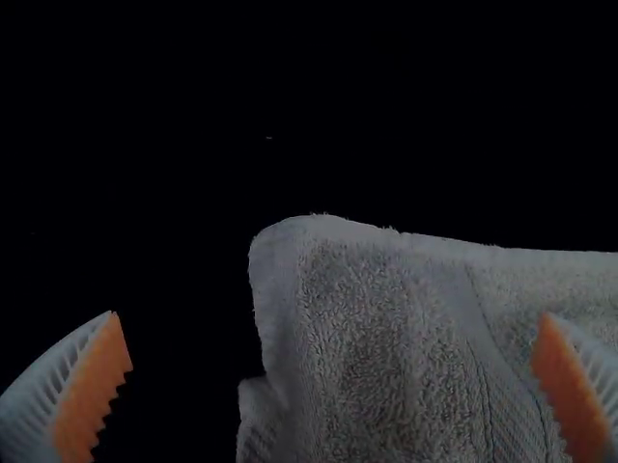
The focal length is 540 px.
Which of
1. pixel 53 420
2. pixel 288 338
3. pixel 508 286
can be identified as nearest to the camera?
pixel 53 420

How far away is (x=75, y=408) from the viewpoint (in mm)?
90

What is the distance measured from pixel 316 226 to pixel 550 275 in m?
0.093

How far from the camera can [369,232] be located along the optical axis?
18.0 cm

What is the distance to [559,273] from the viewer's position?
0.191 metres

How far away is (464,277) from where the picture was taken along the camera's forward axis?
0.604 feet

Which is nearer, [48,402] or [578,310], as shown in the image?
[48,402]

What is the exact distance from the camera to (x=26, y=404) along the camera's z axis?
8.3cm

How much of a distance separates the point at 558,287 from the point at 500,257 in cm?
2.7

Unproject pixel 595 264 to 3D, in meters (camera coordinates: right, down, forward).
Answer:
(0.106, 0.010, 0.194)

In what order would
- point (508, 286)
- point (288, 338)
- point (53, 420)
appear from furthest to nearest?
point (508, 286) → point (288, 338) → point (53, 420)

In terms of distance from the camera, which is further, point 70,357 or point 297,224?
point 297,224

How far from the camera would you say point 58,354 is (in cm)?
9.7

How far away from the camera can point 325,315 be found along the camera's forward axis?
149mm

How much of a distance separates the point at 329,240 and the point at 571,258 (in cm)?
10.0

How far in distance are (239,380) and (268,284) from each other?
0.034 m

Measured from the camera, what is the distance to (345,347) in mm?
146

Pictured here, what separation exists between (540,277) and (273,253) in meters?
0.100

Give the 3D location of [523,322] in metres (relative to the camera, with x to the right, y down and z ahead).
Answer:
(0.067, 0.029, 0.178)

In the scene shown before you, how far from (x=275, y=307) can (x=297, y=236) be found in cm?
2.5

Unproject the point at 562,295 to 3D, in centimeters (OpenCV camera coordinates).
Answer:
(8.6, 2.1, 18.7)

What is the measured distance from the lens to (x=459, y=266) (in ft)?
0.611
